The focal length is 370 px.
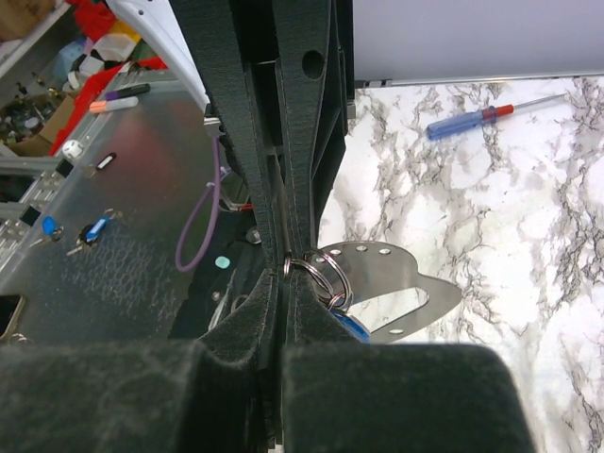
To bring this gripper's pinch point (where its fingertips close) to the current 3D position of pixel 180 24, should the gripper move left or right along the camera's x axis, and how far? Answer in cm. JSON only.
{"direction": "left", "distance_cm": 3.7}

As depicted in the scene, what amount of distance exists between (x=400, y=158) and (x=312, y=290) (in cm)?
46.7

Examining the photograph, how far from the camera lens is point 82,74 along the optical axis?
2037 mm

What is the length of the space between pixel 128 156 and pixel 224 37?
673mm

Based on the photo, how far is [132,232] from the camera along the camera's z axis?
0.598 meters

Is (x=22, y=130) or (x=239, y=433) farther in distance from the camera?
(x=22, y=130)

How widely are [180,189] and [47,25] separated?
6.411 feet

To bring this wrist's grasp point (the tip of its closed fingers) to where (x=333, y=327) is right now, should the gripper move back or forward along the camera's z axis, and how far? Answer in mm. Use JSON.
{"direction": "back", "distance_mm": 65}

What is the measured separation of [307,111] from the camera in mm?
136

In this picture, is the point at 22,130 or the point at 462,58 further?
the point at 22,130

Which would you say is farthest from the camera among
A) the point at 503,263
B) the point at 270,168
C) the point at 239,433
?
the point at 503,263

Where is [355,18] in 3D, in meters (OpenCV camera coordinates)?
(0.084, -0.351, 0.611)

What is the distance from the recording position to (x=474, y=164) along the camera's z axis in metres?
0.503

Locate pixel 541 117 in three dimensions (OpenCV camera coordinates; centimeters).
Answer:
(33.4, -15.8, 51.8)

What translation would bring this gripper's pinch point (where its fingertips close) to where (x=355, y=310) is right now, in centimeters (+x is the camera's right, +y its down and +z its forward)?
(6.5, 7.7, 28.6)

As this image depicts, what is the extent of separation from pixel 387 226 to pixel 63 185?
2.086 ft

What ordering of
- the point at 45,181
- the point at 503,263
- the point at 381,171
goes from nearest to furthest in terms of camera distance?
the point at 503,263, the point at 381,171, the point at 45,181

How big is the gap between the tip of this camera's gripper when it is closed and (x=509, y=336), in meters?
0.328

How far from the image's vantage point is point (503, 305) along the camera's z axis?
396mm

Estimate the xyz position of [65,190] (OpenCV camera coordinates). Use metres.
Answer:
(-0.465, -0.076, 0.712)

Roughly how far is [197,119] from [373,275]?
0.672m

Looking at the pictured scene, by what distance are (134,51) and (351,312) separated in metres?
2.205

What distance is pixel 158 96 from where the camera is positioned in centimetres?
80.9

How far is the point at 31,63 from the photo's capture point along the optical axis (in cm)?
200.8

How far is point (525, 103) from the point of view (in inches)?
21.04

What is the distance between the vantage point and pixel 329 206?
52.8cm

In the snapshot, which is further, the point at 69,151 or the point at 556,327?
the point at 69,151
